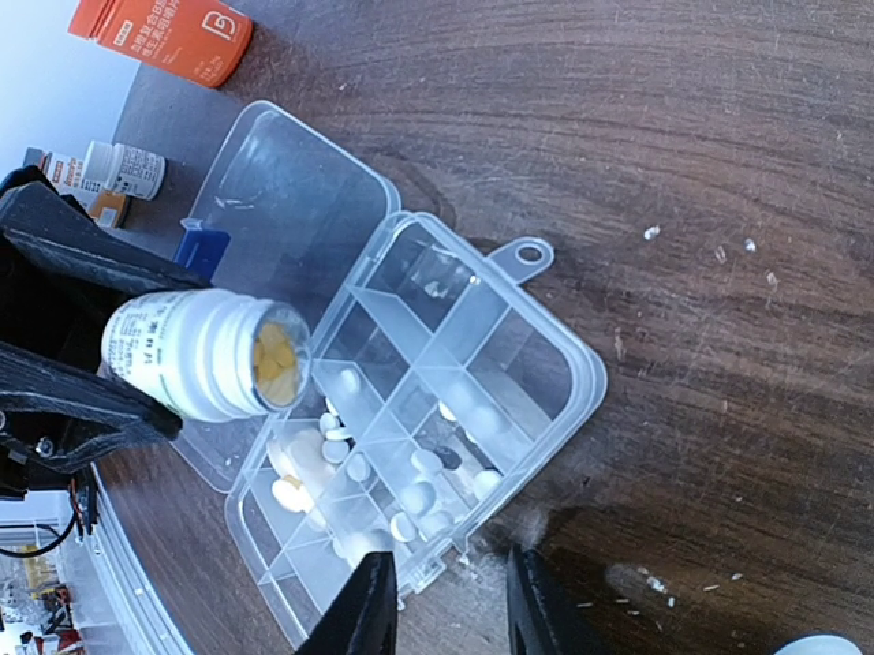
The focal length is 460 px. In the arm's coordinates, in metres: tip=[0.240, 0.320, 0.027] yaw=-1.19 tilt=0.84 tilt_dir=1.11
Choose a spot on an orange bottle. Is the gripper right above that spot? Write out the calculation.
Orange bottle: pixel (195, 40)
Spot straight below the gripper: (489, 553)
Error right in the image ≈ -0.151 m
Error up in the image ≈ 0.234 m
Image right, in the arm's axes = (cos(yaw), sin(yaw)) = (cos(-1.19), sin(-1.19)) = (0.372, -0.928)
Image up, in the arm's axes = (-sin(yaw), cos(yaw)) = (0.928, 0.372)
Move = error right × image right + error up × image up = -0.151 × (0.372, -0.928) + 0.234 × (0.928, 0.372) = (0.161, 0.227) m
Goal = tip + move = (0.240, 0.320) + (0.161, 0.227) = (0.401, 0.547) m
Distance to move = √(0.161² + 0.227²) = 0.278 m
Lined up (within 0.02 m)? 0.278 ≥ 0.02, so no
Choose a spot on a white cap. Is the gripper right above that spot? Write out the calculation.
White cap: pixel (99, 157)
Spot straight below the gripper: (489, 553)
Error right in the image ≈ -0.253 m
Error up in the image ≈ 0.196 m
Image right, in the arm's axes = (cos(yaw), sin(yaw)) = (cos(-1.19), sin(-1.19)) = (0.372, -0.928)
Image up, in the arm's axes = (-sin(yaw), cos(yaw)) = (0.928, 0.372)
Move = error right × image right + error up × image up = -0.253 × (0.372, -0.928) + 0.196 × (0.928, 0.372) = (0.088, 0.308) m
Goal = tip + move = (0.240, 0.320) + (0.088, 0.308) = (0.328, 0.628) m
Distance to move = √(0.088² + 0.308²) = 0.320 m
Lined up (within 0.02 m)? 0.320 ≥ 0.02, so no
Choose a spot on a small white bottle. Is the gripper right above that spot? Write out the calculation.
Small white bottle: pixel (126, 169)
Spot straight below the gripper: (489, 553)
Error right in the image ≈ -0.252 m
Error up in the image ≈ 0.192 m
Image right, in the arm's axes = (cos(yaw), sin(yaw)) = (cos(-1.19), sin(-1.19)) = (0.372, -0.928)
Image up, in the arm's axes = (-sin(yaw), cos(yaw)) = (0.928, 0.372)
Move = error right × image right + error up × image up = -0.252 × (0.372, -0.928) + 0.192 × (0.928, 0.372) = (0.084, 0.305) m
Goal = tip + move = (0.240, 0.320) + (0.084, 0.305) = (0.324, 0.625) m
Distance to move = √(0.084² + 0.305²) = 0.316 m
Lined up (within 0.02 m)? 0.316 ≥ 0.02, so no
